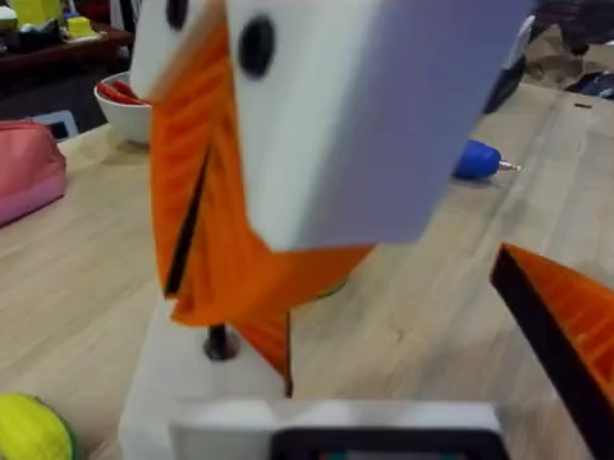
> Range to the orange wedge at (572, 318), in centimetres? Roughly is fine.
Around 11 cm.
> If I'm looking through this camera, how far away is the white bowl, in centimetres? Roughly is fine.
It's about 57 cm away.
